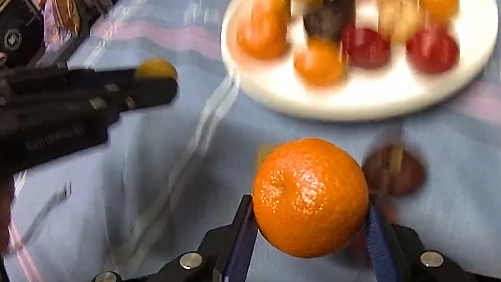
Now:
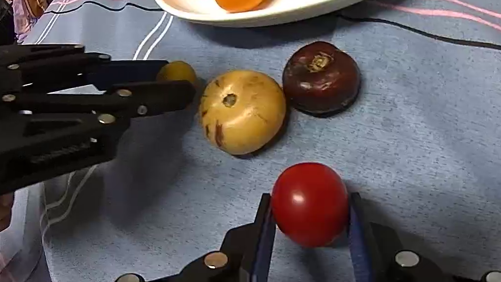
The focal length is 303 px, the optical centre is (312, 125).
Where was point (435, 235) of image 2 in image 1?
out of view
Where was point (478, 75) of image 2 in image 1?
out of view
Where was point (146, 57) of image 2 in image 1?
[217, 118]
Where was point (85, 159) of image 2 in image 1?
moved
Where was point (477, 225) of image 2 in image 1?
out of view
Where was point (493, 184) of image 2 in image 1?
out of view
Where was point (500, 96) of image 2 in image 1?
out of view
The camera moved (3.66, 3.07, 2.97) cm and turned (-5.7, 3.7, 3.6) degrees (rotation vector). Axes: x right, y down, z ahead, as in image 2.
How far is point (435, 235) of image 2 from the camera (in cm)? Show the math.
In image 1: out of view, so can't triangulate
Depth ≈ 12.0 cm
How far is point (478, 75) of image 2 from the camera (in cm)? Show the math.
In image 1: out of view, so can't triangulate
Depth ≈ 14.8 cm
